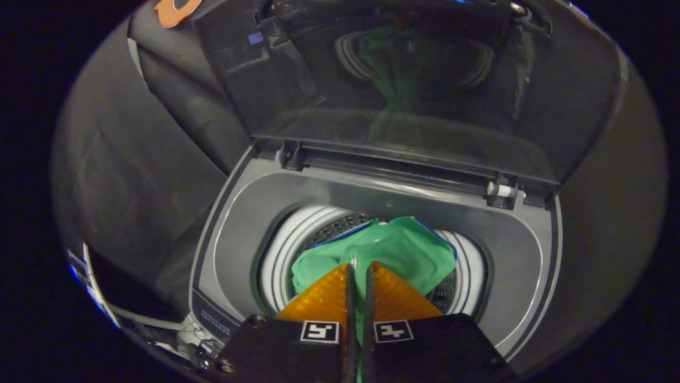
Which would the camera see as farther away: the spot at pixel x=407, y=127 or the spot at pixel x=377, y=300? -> the spot at pixel x=407, y=127
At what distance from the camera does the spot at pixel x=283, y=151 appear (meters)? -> 0.23 meters
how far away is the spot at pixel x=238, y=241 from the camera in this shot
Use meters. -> 0.21 meters
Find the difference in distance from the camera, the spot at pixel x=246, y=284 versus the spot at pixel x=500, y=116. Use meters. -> 0.07 meters
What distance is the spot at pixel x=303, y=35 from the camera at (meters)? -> 0.12 meters
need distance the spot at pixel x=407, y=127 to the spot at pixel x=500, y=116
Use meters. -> 0.09 meters
